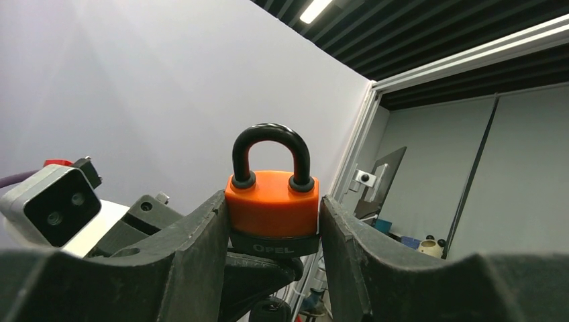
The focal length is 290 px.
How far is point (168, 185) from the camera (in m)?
0.751
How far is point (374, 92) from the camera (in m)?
0.885
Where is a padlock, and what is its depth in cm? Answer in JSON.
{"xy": [271, 197], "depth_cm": 12.1}
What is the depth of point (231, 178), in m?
0.130
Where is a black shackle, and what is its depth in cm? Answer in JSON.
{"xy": [275, 132], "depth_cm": 10.9}
